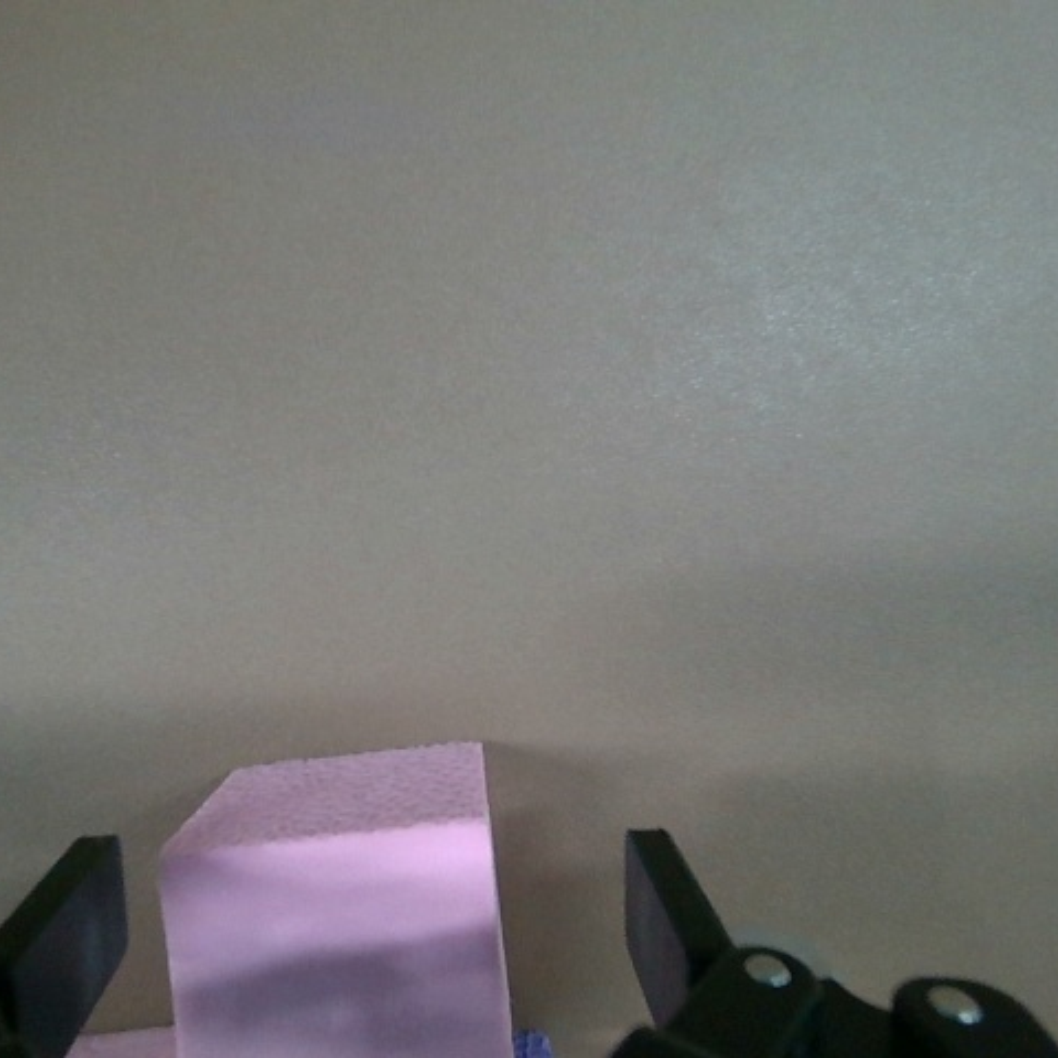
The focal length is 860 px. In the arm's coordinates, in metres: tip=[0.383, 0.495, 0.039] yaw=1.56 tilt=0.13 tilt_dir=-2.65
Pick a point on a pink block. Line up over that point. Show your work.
Pink block: at (331, 884)
Going straight down, the gripper lands at: (379, 842)
Offset right in the image ≈ -0.006 m
Offset up in the image ≈ -0.001 m
Image right, in the arm's axes = (cos(yaw), sin(yaw)) = (cos(1.56), sin(1.56)) = (0.011, 1.000)
Image up, in the arm's axes = (-sin(yaw), cos(yaw)) = (-1.000, 0.011)
Move = offset right × image right + offset up × image up = -0.006 × (0.011, 1.000) + (-0.001) × (-1.000, 0.011) = (0.001, -0.006) m
Goal = tip + move = (0.383, 0.495) + (0.001, -0.006) = (0.384, 0.489) m
Distance to move = √(0.001² + (-0.006)²) = 0.006 m
Lined up to begin with (within 0.02 m)? 0.006 < 0.02, so yes
